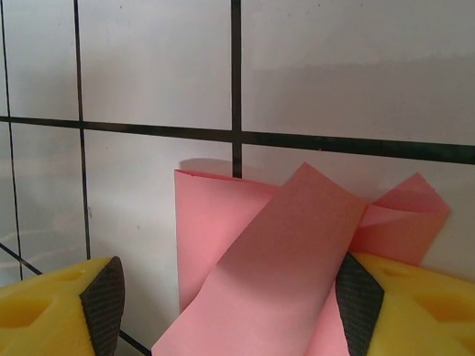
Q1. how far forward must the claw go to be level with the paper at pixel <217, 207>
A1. About 31mm, forward only.

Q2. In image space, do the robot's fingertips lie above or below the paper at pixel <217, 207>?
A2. The robot's fingertips appear below the paper at pixel <217, 207> in the picture.

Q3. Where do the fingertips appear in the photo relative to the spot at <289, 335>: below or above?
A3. In the photo, the fingertips are above the spot at <289, 335>.

